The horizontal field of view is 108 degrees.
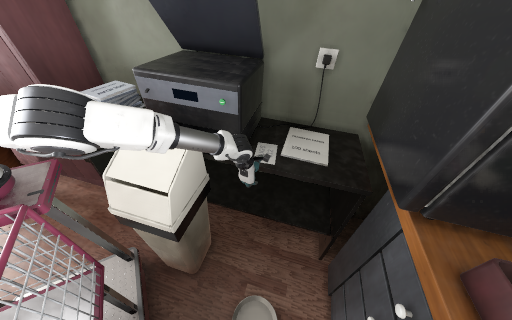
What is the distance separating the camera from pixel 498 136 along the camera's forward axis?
0.334 meters

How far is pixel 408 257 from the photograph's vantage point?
53.1cm

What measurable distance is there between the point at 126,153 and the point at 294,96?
841mm

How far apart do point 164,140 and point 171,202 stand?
361mm

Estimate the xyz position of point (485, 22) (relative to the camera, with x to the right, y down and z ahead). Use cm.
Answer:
(44.3, -26.6, 36.1)

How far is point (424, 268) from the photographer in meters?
0.449

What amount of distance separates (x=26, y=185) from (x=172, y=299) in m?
0.896

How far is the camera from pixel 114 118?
0.331 meters

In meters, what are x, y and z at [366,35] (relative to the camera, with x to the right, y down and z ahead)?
(0.466, -0.525, 0.789)

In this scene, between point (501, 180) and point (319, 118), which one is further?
point (319, 118)

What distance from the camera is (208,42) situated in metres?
0.895

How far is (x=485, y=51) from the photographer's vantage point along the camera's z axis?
1.141 feet

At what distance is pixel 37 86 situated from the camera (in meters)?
0.281

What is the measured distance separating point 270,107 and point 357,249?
854 millimetres

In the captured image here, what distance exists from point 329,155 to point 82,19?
1.587 meters

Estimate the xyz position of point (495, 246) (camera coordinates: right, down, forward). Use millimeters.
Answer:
(616, 222, 481)

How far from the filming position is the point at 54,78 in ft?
3.461

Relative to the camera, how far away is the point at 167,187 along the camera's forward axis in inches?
25.72

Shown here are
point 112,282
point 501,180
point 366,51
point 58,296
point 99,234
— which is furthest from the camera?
point 112,282

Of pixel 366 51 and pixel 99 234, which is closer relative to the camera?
pixel 99 234

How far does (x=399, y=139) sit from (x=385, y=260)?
406 millimetres

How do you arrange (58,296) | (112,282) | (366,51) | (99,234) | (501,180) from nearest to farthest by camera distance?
(501,180)
(58,296)
(99,234)
(366,51)
(112,282)

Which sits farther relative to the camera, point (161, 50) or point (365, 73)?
point (161, 50)
